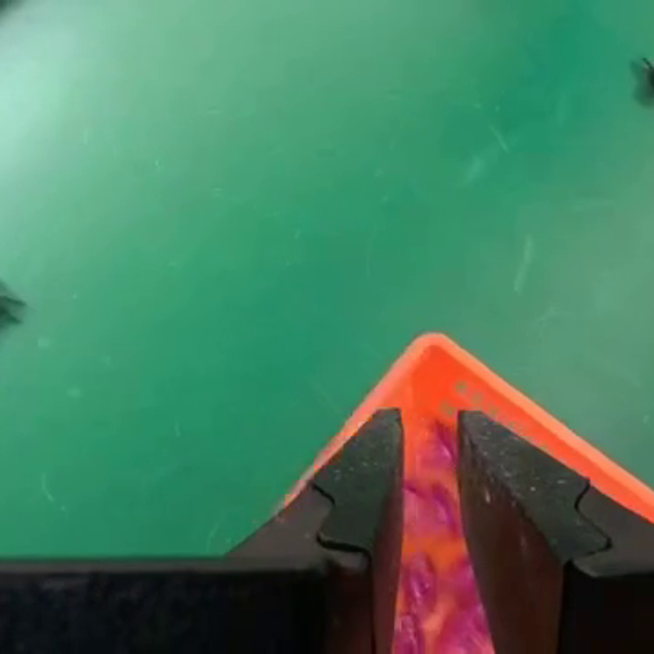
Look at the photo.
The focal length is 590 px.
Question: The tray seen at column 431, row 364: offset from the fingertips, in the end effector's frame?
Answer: 0.009 m right; 0.028 m down; 0.100 m forward

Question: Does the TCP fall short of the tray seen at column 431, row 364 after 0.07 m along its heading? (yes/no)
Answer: Yes

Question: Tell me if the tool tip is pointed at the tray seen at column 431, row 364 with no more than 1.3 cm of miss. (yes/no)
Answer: No

